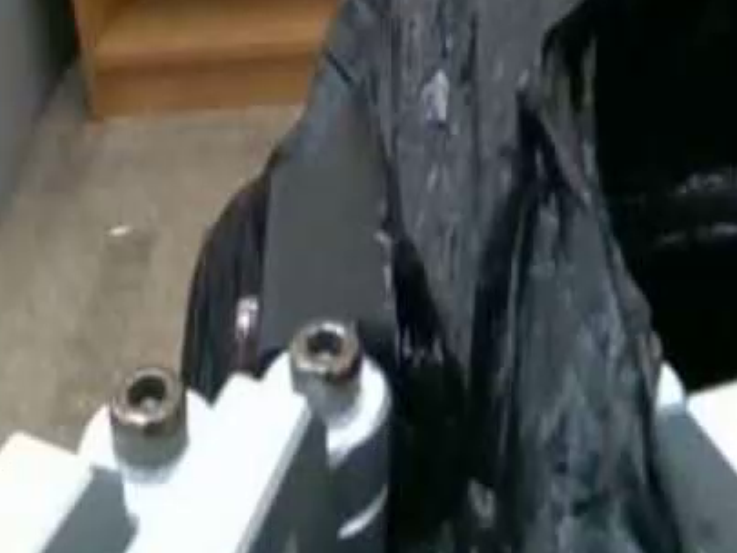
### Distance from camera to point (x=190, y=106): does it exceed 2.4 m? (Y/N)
N

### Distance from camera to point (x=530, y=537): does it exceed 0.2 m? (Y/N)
N

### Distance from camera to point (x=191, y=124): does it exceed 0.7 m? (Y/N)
Y

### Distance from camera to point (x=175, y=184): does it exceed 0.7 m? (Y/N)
Y

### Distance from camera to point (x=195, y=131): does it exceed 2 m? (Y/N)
N

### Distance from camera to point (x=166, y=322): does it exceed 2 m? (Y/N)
N

